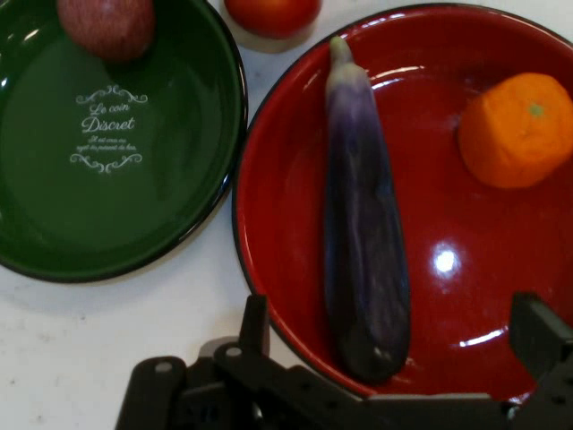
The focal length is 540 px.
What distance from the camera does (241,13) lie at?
0.367 metres

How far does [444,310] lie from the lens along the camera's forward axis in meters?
0.341

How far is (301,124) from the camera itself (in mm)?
368

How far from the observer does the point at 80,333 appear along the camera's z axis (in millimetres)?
374

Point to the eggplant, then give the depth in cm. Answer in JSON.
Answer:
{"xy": [362, 243], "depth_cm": 30.4}

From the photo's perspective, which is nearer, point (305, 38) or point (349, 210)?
point (349, 210)

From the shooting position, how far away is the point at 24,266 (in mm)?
354

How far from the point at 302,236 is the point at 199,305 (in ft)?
0.275

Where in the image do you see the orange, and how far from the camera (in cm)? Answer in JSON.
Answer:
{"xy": [517, 131], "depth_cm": 31.1}

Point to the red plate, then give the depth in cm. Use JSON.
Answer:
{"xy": [286, 225], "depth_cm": 36.4}

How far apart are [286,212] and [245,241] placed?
1.82 inches

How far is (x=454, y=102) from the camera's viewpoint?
1.204 feet

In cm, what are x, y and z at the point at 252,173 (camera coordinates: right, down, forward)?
(-2.2, -2.6, 34.6)

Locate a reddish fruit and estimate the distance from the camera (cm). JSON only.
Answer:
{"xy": [106, 26], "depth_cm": 35.0}

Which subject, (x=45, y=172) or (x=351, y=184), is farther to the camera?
(x=45, y=172)

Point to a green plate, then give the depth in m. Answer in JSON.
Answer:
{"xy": [107, 216], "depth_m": 0.384}

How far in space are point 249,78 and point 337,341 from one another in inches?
7.84

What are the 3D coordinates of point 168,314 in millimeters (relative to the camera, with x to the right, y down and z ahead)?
(-80, 68, 368)

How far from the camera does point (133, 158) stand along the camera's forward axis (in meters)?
0.391

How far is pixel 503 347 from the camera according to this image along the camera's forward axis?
1.083 ft

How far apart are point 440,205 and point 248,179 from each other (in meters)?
0.126
